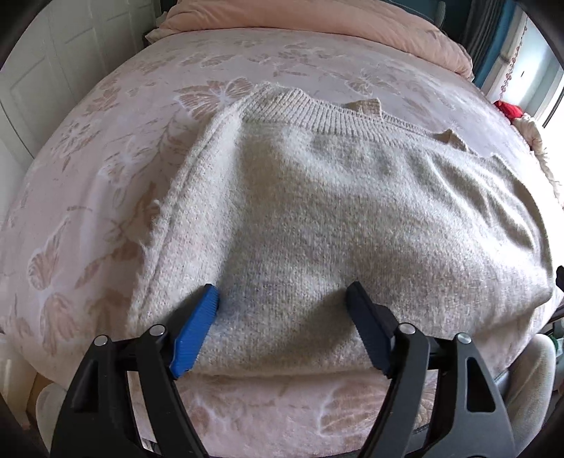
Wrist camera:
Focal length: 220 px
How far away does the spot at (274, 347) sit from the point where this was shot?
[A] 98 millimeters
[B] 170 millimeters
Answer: A
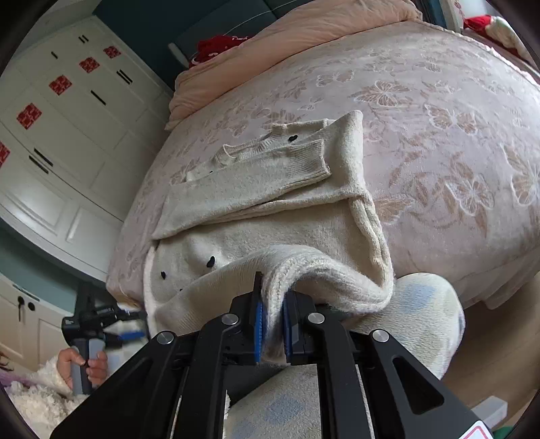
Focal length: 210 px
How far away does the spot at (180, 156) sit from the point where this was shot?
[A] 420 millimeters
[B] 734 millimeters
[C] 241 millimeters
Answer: B
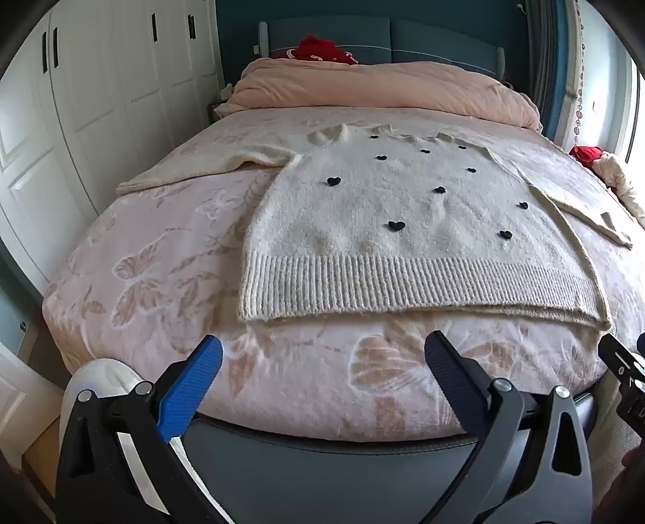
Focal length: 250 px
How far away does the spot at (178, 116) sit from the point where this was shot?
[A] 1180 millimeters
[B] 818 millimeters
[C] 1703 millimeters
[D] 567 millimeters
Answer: A
